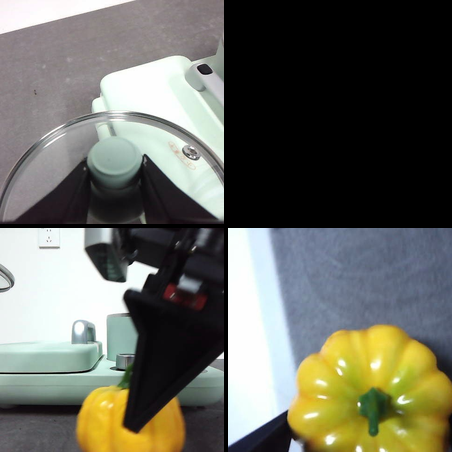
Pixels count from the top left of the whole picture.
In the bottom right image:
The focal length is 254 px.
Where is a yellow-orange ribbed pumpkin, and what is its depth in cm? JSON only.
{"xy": [371, 408], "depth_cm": 9.9}
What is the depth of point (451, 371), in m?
0.16
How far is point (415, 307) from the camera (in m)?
0.16
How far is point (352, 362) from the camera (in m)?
0.11
